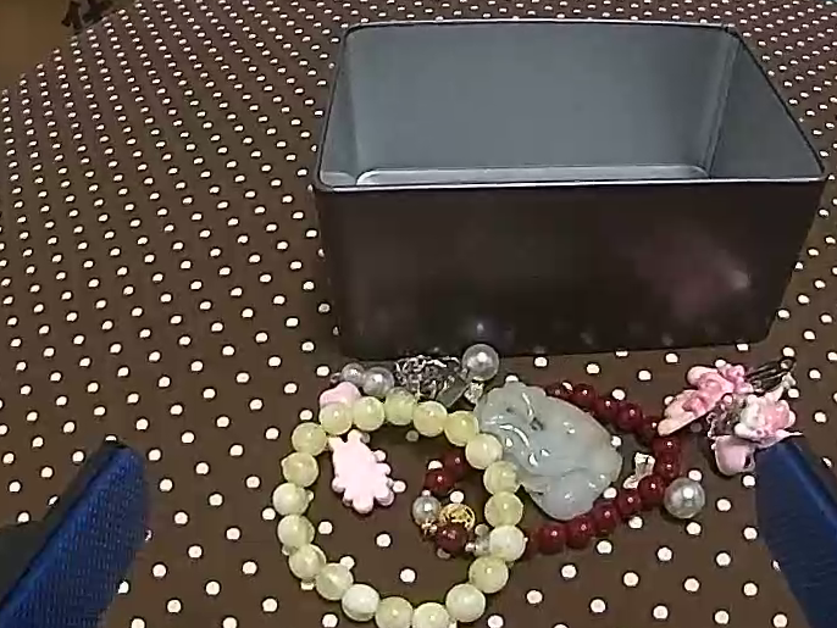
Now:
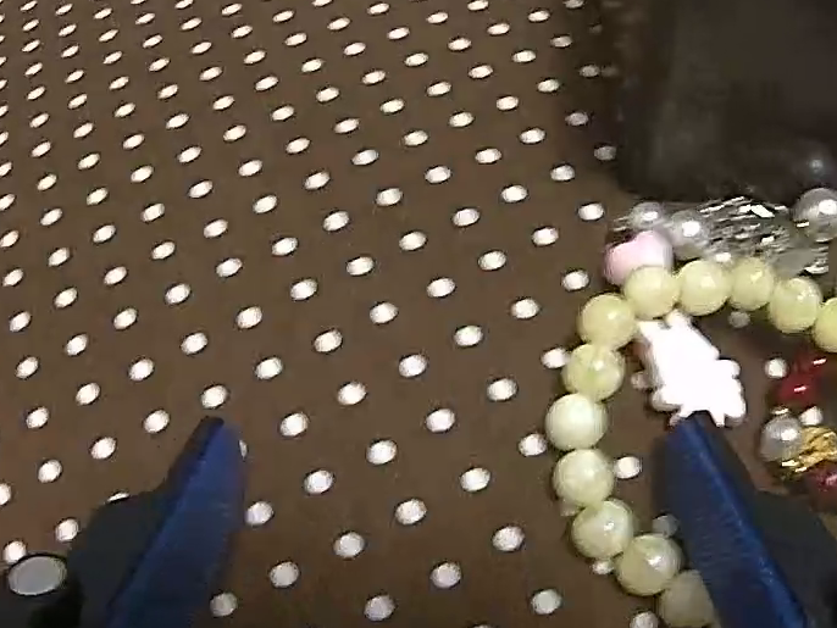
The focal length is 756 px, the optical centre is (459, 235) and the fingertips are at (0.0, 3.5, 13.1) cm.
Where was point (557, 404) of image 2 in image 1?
[277, 489]
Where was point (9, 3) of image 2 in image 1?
out of view
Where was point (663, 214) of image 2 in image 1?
[361, 369]
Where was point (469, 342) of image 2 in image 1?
[237, 453]
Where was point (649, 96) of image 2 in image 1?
[345, 298]
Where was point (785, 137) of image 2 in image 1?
[474, 309]
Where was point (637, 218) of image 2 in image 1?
[344, 373]
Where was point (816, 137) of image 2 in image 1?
[492, 308]
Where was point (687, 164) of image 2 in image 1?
[386, 335]
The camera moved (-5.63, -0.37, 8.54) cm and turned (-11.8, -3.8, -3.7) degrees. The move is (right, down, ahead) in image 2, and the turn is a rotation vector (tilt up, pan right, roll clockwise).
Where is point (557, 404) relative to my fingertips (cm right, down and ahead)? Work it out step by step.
Match in image 1: (277, 489)
Lens distortion: too large to triangulate
Depth ≈ 12.4 cm
Right of the camera = (x − centre x) × depth ÷ focal length = (557 − 459) × 12.4 ÷ 756 = 1.6 cm
Down from the camera = (y − centre y) × depth ÷ focal length = (404 − 235) × 12.4 ÷ 756 = 2.8 cm
From the fingertips = (right, down, depth) − fingertips = (1.6, 2.8, 12.4) − (0.0, 3.5, 13.1) = (1.6, -0.7, -0.7) cm
Is that point where the fingertips would close? yes
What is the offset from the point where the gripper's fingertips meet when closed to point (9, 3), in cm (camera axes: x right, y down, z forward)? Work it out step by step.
Match in image 1: out of view, so can't triangulate
Depth ≈ 20.9 cm
Right of the camera ≈ -14.9 cm
Down from the camera ≈ -7.7 cm
From the fingertips = (right, down, depth) − fingertips = (-14.9, -7.7, 20.9) − (0.0, 3.5, 13.1) = (-14.9, -11.2, 7.8) cm
Is that point where the fingertips would close? no
